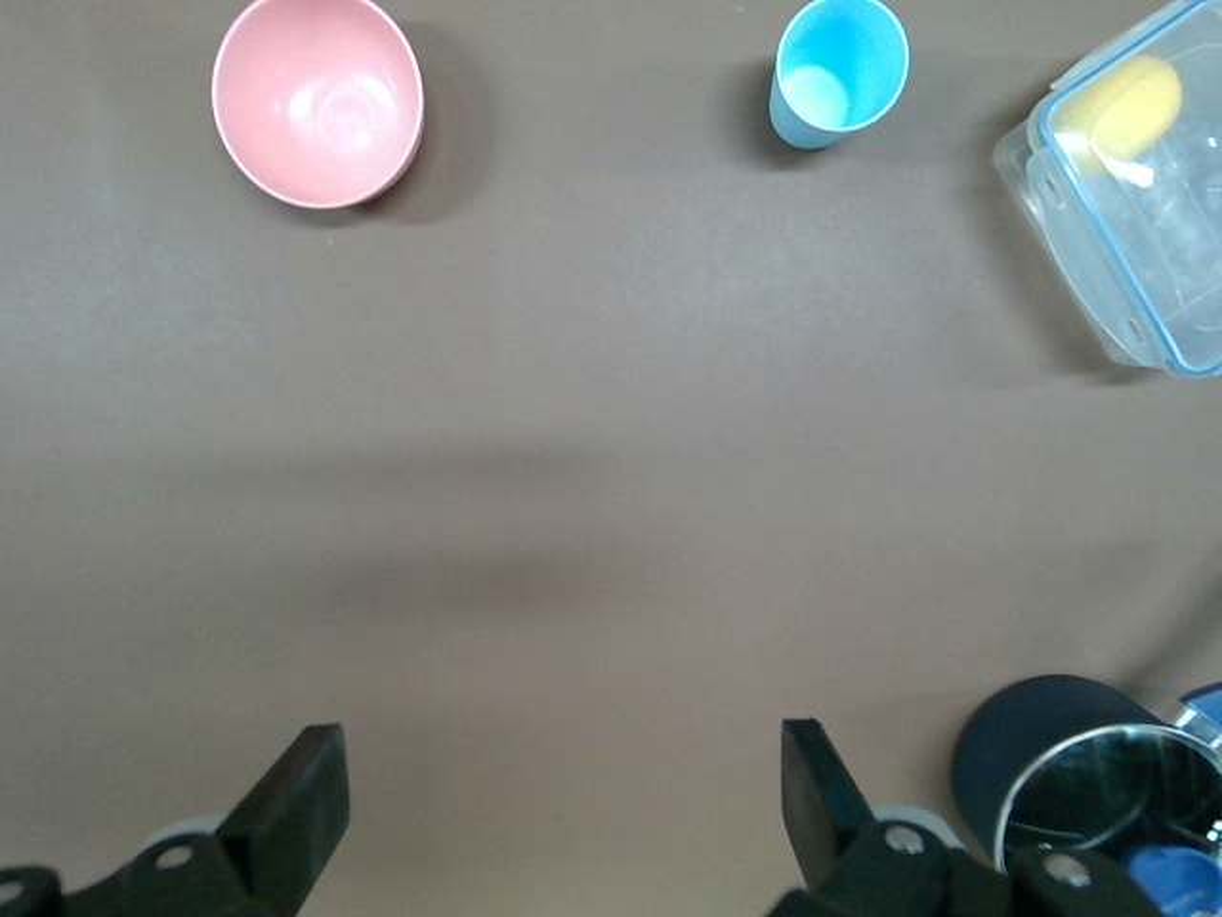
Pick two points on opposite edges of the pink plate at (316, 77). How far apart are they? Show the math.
Physical span ≈ 13.0 cm
Edges: (212, 104), (422, 104)
Span in the image = 422 - 212 = 210 px
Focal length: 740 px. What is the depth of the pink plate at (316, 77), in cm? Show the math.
Depth = focal length · physical span / span in the image = 740 · 13.0 / 210 = 45.8 cm
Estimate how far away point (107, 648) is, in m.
0.57
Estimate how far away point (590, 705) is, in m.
0.57
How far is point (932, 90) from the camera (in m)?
0.50
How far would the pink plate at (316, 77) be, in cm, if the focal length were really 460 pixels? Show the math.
Depth = focal length · physical span / span in the image = 460 · 13.0 / 210 = 28.5 cm
